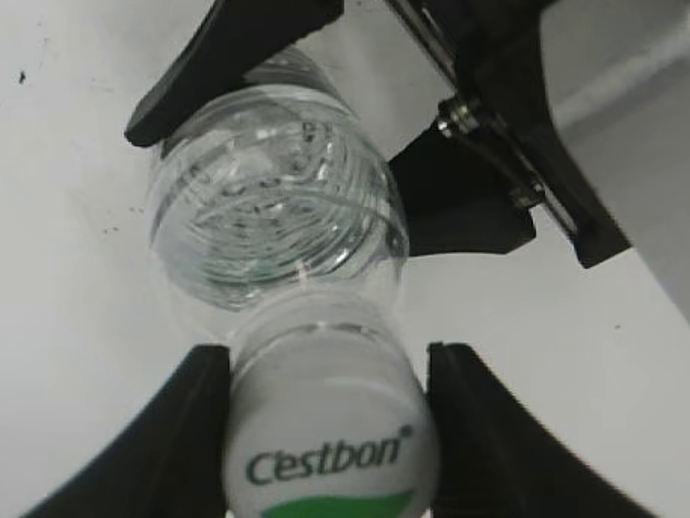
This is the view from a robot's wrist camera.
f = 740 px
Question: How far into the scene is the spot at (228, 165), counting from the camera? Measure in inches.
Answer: approx. 6.4 inches

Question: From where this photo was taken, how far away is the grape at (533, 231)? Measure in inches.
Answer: grape not visible

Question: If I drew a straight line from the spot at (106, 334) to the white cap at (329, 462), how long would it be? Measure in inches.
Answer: approx. 8.0 inches

